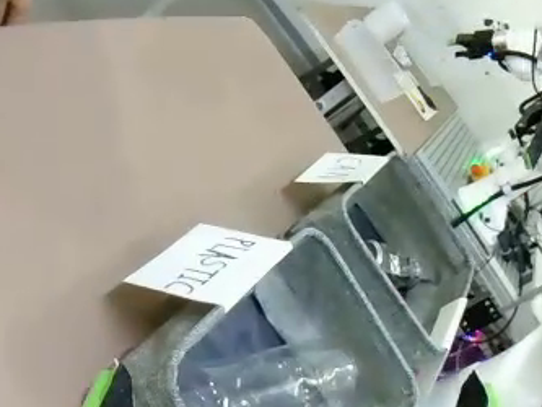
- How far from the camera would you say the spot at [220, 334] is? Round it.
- 0.54 m
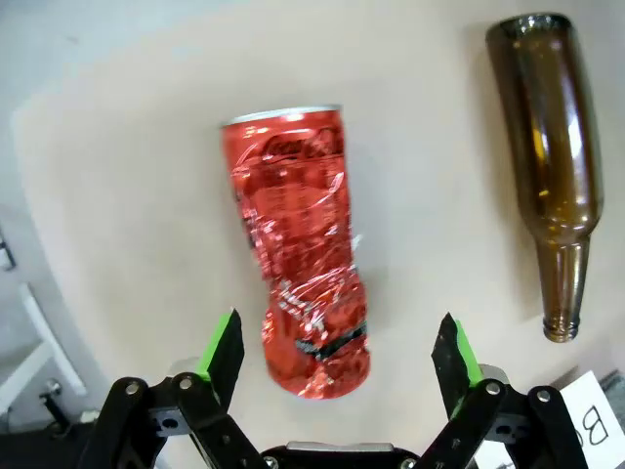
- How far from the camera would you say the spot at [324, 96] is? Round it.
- 0.16 m
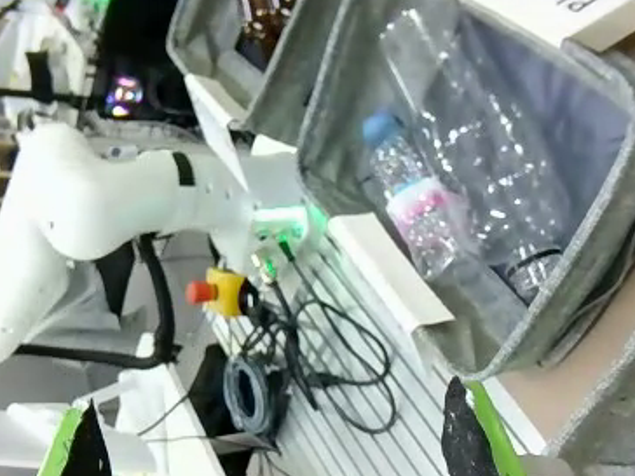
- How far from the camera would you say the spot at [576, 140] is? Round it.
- 0.43 m
